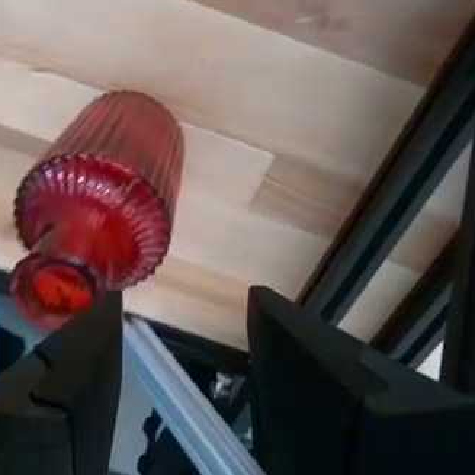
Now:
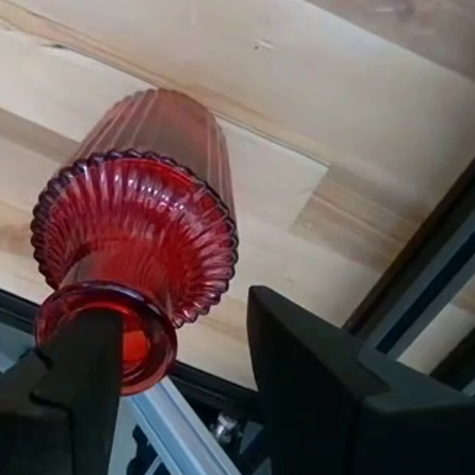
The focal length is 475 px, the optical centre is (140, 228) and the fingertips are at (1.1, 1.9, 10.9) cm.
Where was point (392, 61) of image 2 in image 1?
[317, 63]
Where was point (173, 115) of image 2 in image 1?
[124, 118]
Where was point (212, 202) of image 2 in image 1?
[143, 190]
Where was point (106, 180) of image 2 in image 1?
[63, 177]
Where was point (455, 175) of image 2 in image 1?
[384, 151]
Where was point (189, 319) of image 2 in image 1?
[130, 282]
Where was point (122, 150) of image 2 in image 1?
[74, 152]
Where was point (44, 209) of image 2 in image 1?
[21, 200]
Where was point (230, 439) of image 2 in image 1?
[227, 393]
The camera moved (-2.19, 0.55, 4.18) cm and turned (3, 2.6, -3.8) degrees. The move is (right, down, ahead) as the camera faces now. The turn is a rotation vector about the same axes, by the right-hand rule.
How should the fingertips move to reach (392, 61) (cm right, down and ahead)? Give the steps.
In image 1: (317, 63)
Lens distortion: small
Corrected for the turn = (317, 63) rotated by (-3, -2.6, 3.8) degrees = (300, 104)
Disparity in x = 300 - 392 = -92 px
Pixels from centre = 300 - 140 = 160 px
Depth = (focal length * move right - pixels from centre * move ahead) / disparity = (475 * (-2.19) - 160 * 4.18) / (-92) = (-1040.25 - 668.8) / (-92) = -1709.05 / (-92) = 18.6 cm
Right of the camera = (x - centre x) * depth / focal length = (392 - 140) * 18.6 / 475 = 9.9 cm
Down from the camera = (y - centre y) * depth / focal length = (61 - 228) * 18.6 / 475 = -6.5 cm
From the fingertips = (right, down, depth) - fingertips = (9.9, -6.5, 18.6) - (1.1, 1.9, 10.9) = (8.8, -8.4, 7.7) cm
Between the fingers? no
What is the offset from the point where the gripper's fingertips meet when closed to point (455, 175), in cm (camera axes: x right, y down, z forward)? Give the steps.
In image 1: (384, 151)
Lens distortion: small
Corrected for the turn = (384, 151) rotated by (-3, -2.6, 3.8) degrees = (360, 193)
Disparity in x = 360 - 455 = -95 px
Pixels from centre = 360 - 140 = 220 px
Depth = (focal length * move right - pixels from centre * move ahead) / disparity = (475 * (-2.19) - 220 * 4.18) / (-95) = (-1040.25 - 919.6) / (-95) = -1959.85 / (-95) = 20.6 cm
Right of the camera: about 13.8 cm
Down from the camera: about -2.4 cm
From the fingertips = (right, down, depth) - fingertips = (13.8, -2.4, 20.6) - (1.1, 1.9, 10.9) = (12.7, -4.3, 9.7) cm
Between the fingers? no
